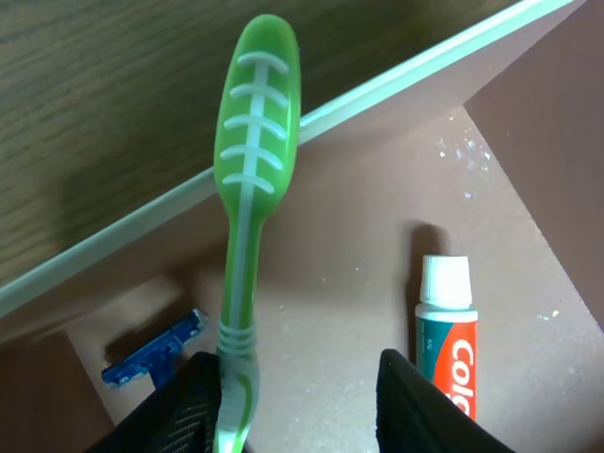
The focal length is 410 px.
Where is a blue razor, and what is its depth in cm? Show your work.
Pixel: (154, 355)
Endpoints: (119, 387), (201, 331)
Size in the image = √((201 − 119)² + (387 − 331)²) = 99 px
Real size ≈ 3.7 cm
Distance = focal length × real size / size in the image = 410 × 3.7 / 99 = 15.3 cm
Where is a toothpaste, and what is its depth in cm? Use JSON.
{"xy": [444, 340], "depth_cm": 14.3}
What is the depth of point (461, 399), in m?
0.14
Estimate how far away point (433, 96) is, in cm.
11.5
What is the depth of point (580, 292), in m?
0.17
